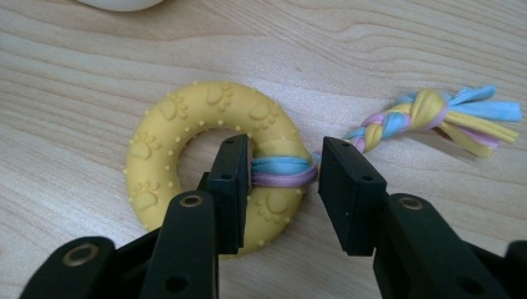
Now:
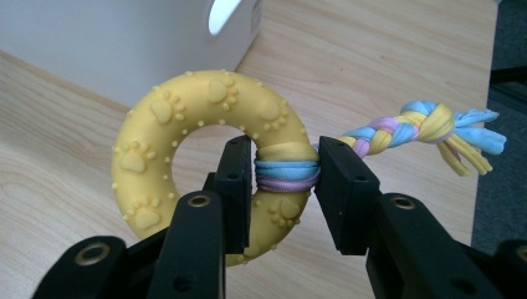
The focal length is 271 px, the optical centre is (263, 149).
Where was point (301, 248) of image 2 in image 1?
hidden
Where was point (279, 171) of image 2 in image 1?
moved
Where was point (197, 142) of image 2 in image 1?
[167, 50]
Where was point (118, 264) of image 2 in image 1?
on the gripper
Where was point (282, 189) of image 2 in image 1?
moved
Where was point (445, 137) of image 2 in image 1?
moved
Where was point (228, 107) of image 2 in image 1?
moved
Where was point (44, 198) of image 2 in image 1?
out of view
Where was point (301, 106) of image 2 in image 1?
out of view
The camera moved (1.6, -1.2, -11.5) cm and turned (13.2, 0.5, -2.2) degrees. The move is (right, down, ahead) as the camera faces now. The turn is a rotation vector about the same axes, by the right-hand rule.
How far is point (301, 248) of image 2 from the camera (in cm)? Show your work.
Match in image 1: hidden, so can't triangulate
Depth ≈ 21.8 cm
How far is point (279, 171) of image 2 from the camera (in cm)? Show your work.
Match in image 1: it moved, so can't triangulate
Depth ≈ 9.2 cm
